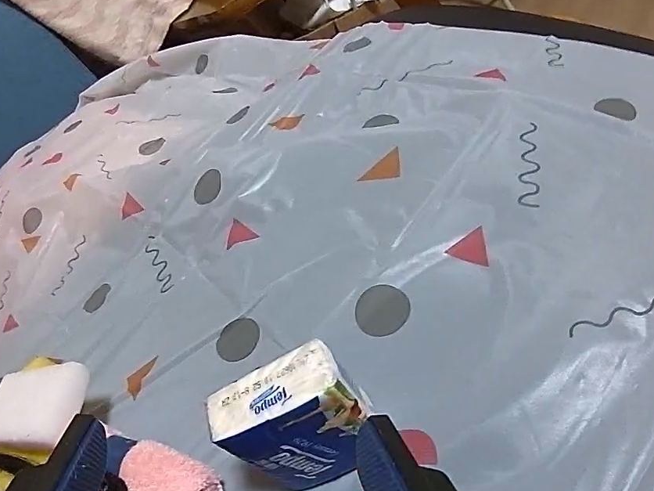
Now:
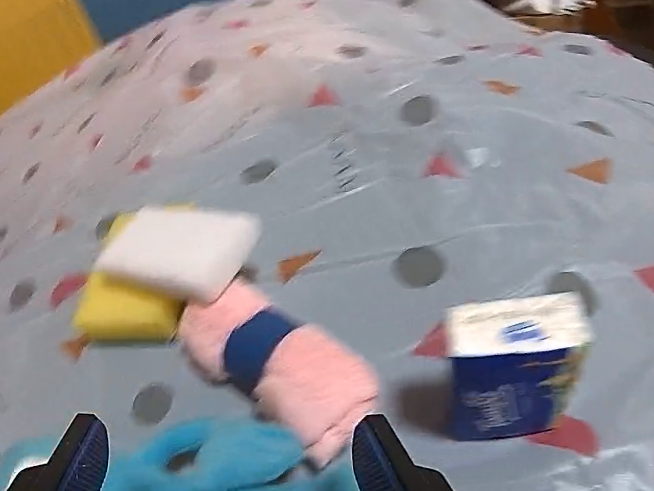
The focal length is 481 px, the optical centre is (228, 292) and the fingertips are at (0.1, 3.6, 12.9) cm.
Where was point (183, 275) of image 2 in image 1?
[37, 430]
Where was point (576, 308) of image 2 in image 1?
[323, 351]
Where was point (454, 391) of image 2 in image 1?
[249, 462]
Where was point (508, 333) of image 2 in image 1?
[257, 404]
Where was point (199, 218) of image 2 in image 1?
[41, 372]
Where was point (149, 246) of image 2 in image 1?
[9, 413]
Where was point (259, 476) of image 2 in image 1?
out of view
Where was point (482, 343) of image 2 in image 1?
[237, 421]
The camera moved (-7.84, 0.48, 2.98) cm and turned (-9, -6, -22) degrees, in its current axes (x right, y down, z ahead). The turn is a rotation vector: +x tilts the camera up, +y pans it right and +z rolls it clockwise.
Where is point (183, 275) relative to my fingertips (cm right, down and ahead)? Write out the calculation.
Same point in image 1: (37, 430)
Lens distortion: too large to triangulate
Depth ≈ 26.1 cm
Right of the camera = (x - centre x) · depth / focal length = (183 - 228) · 26.1 / 481 = -2.4 cm
Down from the camera = (y - centre y) · depth / focal length = (275 - 292) · 26.1 / 481 = -0.9 cm
From the fingertips = (right, down, depth) - fingertips = (-2.4, -0.9, 26.1) - (0.1, 3.6, 12.9) = (-2.5, -4.5, 13.2) cm
If I closed now, would that point be between the fingertips? no
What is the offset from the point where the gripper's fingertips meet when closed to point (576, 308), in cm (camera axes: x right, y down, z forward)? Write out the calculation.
Same point in image 1: (323, 351)
Lens distortion: too large to triangulate
Depth ≈ 13.7 cm
Right of the camera ≈ 12.3 cm
Down from the camera ≈ 0.5 cm
From the fingertips = (right, down, depth) - fingertips = (12.3, 0.5, 13.7) - (0.1, 3.6, 12.9) = (12.2, -3.1, 0.8) cm
If I closed now, would that point be between the fingertips? no
